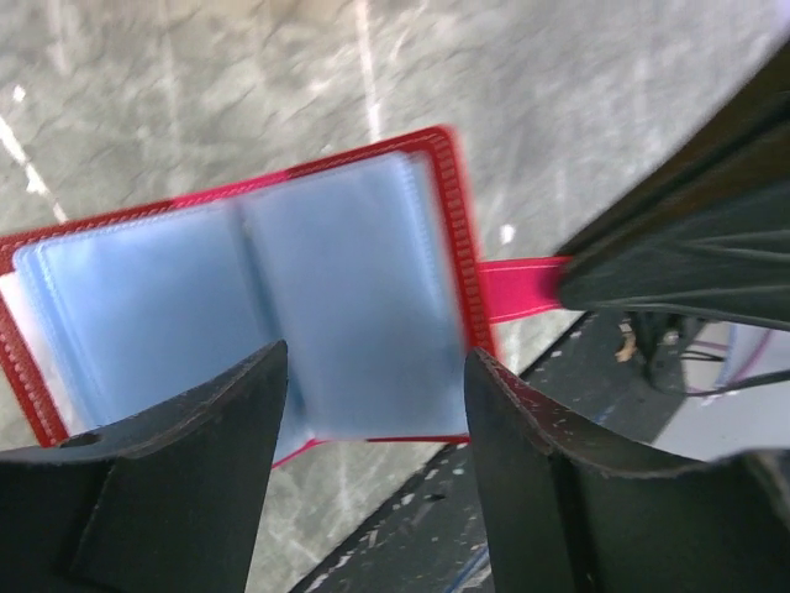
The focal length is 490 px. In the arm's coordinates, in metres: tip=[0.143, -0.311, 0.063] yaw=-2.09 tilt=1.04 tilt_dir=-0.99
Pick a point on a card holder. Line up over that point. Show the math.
Card holder: pixel (322, 262)
Going straight down, the gripper lands at: (353, 353)
Error right in the picture ≈ -0.010 m
Error up in the picture ≈ 0.030 m
Picture right, in the arm's axes = (cos(yaw), sin(yaw)) = (cos(-2.09), sin(-2.09)) = (-0.496, -0.868)
Picture up, in the arm's axes = (-sin(yaw), cos(yaw)) = (0.868, -0.496)
Move = error right * picture right + error up * picture up = -0.010 * (-0.496, -0.868) + 0.030 * (0.868, -0.496) = (0.031, -0.006) m
Target = tip + move = (0.143, -0.311) + (0.031, -0.006) = (0.174, -0.317) m
Length of the move = sqrt(0.031^2 + (-0.006)^2) = 0.032 m
Lined up already (within 0.02 m)? 0.032 >= 0.02, so no
